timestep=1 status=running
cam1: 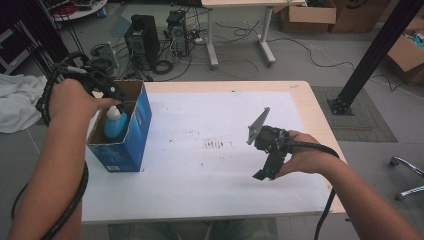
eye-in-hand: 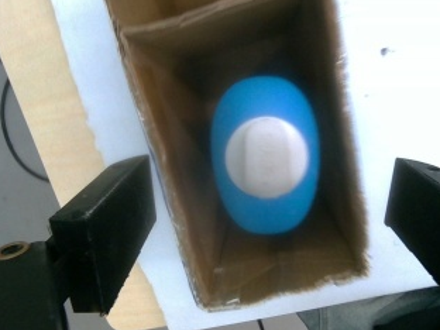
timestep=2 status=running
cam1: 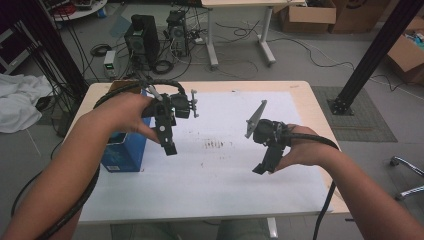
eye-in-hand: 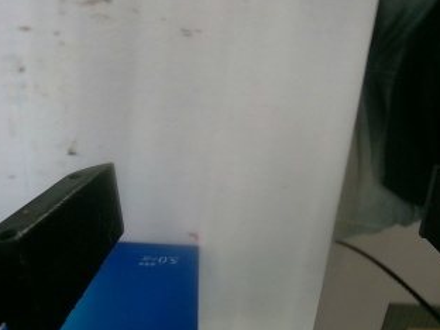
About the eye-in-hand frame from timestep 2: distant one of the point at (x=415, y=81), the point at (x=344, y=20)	the point at (x=415, y=81)
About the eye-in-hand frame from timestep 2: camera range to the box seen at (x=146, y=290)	24 cm
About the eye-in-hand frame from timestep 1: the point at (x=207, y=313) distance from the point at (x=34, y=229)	102 cm
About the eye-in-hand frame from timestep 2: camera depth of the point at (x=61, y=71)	26 cm
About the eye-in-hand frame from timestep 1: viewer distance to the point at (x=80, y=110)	35 cm
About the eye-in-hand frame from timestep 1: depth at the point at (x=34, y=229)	114 cm
